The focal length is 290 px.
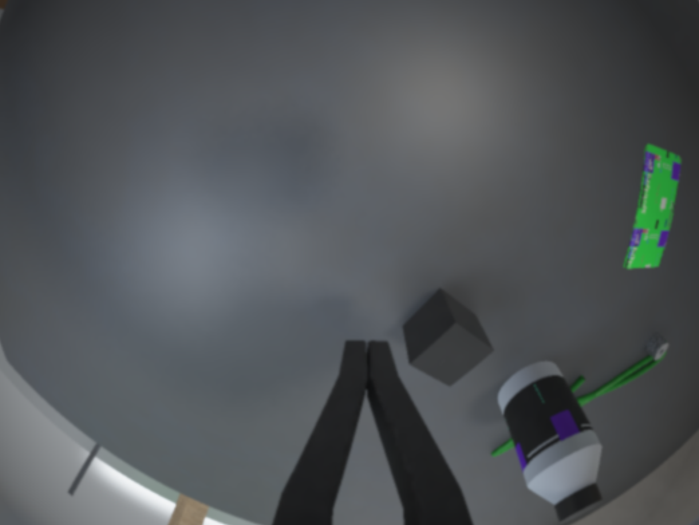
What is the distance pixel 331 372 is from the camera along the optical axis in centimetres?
18.2

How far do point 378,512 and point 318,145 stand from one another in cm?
45.8

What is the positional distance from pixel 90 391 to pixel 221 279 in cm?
29.1

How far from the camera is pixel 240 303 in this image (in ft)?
0.528

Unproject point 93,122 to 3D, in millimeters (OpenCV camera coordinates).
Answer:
(-150, -85, 113)

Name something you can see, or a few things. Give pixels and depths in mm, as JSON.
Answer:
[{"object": "bottle", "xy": [552, 439], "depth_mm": 124}, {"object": "cube", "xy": [445, 339], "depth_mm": 128}, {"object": "card", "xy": [650, 208], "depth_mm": 123}]

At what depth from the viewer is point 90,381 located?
220 millimetres

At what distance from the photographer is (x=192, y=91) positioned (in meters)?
0.111

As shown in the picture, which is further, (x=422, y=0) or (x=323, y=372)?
(x=323, y=372)

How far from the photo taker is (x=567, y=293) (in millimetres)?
153

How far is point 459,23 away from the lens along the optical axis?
0.314 ft

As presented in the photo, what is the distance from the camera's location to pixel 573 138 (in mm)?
114

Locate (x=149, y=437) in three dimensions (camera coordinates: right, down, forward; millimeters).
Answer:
(-244, 217, 258)

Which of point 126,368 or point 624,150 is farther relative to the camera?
point 126,368

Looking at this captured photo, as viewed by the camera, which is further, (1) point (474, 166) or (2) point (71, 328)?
(2) point (71, 328)

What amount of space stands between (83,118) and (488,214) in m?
0.239

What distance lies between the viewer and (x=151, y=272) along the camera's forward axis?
0.507 feet

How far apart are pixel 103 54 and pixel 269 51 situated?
107mm
